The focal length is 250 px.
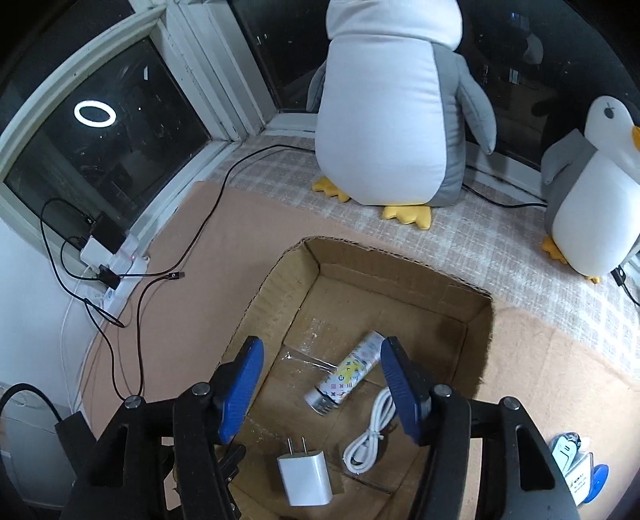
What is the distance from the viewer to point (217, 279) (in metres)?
0.291

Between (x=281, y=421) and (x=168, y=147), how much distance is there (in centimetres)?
50.9

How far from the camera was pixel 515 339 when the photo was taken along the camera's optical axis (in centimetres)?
17.5

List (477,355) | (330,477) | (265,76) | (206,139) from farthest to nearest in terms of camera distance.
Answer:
(206,139) > (265,76) > (330,477) > (477,355)

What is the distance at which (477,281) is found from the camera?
21.2cm

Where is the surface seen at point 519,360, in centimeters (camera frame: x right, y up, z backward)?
(18.4, -7.6, -16.5)

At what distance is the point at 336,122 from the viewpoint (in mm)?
211

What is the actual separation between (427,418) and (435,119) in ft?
0.723

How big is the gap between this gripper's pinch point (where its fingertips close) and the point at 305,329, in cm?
9.9

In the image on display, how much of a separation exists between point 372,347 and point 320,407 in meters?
0.068

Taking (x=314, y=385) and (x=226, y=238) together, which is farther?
(x=226, y=238)

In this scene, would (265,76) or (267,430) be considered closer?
(267,430)

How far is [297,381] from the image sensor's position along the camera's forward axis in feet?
0.688

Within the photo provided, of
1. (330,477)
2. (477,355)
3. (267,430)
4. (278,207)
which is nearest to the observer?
(477,355)

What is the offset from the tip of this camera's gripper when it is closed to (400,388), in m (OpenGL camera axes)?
(0.029, -0.005, 0.046)

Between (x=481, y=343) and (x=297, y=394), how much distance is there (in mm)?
158

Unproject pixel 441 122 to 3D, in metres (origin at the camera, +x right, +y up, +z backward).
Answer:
(0.107, 0.139, -0.169)

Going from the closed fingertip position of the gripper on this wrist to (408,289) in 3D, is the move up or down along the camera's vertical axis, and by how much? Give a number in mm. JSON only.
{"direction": "up", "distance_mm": 27}

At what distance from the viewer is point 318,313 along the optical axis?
231 mm

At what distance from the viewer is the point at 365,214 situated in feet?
0.920

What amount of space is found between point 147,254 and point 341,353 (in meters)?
0.379

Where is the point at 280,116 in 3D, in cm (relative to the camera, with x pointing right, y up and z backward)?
(-8.3, 32.8, -42.1)

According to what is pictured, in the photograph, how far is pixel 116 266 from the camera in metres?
0.305

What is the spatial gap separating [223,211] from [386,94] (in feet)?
0.935

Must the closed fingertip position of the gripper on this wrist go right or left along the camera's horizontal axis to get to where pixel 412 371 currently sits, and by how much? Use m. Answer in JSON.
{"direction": "right", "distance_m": 0.033}

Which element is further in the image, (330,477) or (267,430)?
(267,430)

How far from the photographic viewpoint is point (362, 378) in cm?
19.1
